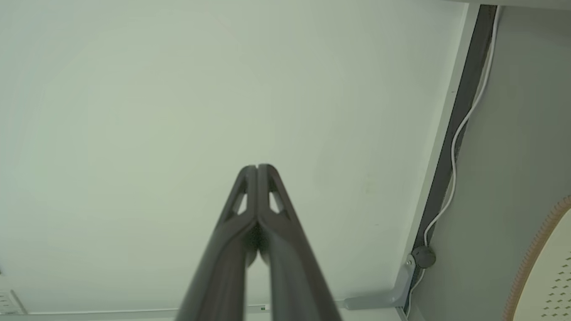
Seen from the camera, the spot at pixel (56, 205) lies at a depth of 63.0 centimeters.
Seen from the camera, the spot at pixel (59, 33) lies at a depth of 46.2 centimeters.
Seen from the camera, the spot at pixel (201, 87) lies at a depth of 54.9 centimeters.
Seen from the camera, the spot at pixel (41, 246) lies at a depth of 68.2 centimeters.
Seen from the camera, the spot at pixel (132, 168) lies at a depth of 61.0 centimeters.
